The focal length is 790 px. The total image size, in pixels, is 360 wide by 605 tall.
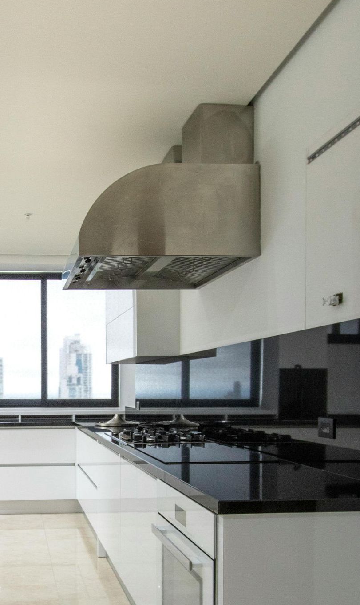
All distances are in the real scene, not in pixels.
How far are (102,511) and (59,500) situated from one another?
215cm

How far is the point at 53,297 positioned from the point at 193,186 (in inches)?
181

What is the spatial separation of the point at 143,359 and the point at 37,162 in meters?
1.79

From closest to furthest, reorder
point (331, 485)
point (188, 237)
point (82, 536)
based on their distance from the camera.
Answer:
point (331, 485) < point (188, 237) < point (82, 536)

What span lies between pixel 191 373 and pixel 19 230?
231 centimetres

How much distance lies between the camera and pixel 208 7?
273cm

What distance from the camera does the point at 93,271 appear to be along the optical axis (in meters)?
3.96

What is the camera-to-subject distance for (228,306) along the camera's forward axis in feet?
13.4

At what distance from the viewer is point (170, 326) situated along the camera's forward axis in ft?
17.5

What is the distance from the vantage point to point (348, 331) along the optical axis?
253cm

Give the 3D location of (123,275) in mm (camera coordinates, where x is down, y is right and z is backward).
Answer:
(-144, -301, -4198)

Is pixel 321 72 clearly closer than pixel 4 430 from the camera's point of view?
Yes

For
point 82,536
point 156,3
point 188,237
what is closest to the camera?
point 156,3

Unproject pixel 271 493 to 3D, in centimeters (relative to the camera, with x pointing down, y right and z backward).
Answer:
(51, 25, -212)

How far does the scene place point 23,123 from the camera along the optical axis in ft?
12.8

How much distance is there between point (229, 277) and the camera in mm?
4020

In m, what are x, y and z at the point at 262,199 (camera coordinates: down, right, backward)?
(-0.46, 0.37, -3.54)

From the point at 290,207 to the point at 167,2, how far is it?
92 centimetres

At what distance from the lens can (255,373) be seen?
11.9ft

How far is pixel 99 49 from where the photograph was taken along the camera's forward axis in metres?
3.07

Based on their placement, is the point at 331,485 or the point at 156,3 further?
the point at 156,3

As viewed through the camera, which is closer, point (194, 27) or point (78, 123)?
point (194, 27)

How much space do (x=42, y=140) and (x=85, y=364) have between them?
3917 millimetres
